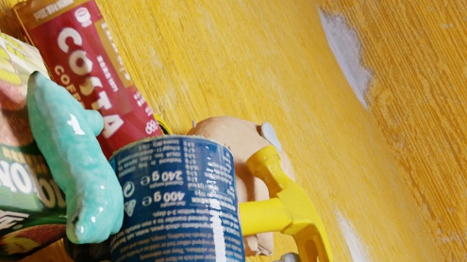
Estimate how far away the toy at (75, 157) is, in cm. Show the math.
Opposite edges: (38, 71), (96, 243)
Physical span ≈ 9.4 cm
Span in the image = √((96 − 38)² + (243 − 71)²) = 182 px
Focal length ≈ 870 px
Depth = focal length × physical span ÷ span in the image = 870 × 9.4 ÷ 182 = 44.9 cm
